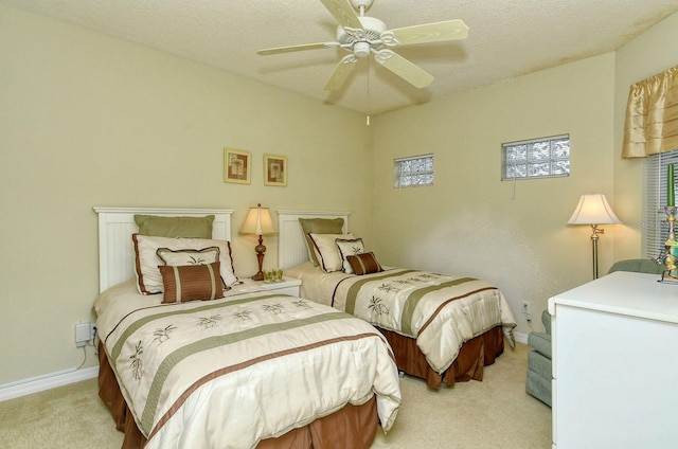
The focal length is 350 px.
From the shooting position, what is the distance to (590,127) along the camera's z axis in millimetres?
3168

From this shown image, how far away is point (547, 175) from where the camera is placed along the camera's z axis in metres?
3.48

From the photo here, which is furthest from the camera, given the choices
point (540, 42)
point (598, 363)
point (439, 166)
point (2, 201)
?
point (439, 166)

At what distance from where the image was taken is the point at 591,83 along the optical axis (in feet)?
10.3

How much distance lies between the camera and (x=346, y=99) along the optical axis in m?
4.25

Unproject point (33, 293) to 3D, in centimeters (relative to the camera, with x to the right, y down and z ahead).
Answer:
(-217, 49, 251)

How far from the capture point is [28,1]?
240 cm

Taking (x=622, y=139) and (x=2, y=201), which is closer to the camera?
(x=2, y=201)

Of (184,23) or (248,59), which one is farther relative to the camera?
(248,59)

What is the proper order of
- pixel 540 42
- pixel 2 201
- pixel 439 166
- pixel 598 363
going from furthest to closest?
pixel 439 166 → pixel 540 42 → pixel 2 201 → pixel 598 363

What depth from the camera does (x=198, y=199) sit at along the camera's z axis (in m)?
3.34

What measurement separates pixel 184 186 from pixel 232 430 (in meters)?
2.43

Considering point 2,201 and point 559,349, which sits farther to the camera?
point 2,201

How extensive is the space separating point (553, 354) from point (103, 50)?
3.59 metres

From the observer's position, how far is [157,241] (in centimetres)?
262

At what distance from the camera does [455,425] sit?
2145mm

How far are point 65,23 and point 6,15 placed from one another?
1.06ft

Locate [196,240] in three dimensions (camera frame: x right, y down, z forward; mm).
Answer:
(-1116, 129, 2777)

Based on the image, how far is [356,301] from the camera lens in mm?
3047

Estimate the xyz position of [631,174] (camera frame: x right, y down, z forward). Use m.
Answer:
(2.36, -0.41, 2.86)

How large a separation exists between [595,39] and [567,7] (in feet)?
2.16

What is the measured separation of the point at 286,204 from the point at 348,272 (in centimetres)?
112

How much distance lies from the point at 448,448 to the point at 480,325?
1107mm
